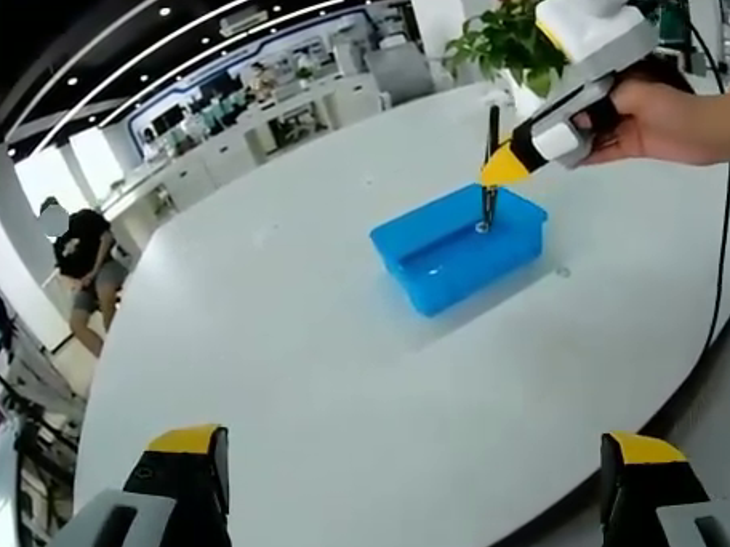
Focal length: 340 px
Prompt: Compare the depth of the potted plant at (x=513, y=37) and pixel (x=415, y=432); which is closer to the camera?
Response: pixel (x=415, y=432)

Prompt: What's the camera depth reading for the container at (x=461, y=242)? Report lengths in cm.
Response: 40.7

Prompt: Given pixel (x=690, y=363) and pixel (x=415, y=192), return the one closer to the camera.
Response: pixel (x=690, y=363)

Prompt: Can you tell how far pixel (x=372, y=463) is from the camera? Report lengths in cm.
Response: 24.5

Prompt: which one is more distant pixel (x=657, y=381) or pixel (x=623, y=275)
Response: pixel (x=623, y=275)

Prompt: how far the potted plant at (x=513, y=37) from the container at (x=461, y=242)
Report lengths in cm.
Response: 49.9

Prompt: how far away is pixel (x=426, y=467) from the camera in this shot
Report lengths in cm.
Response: 22.6

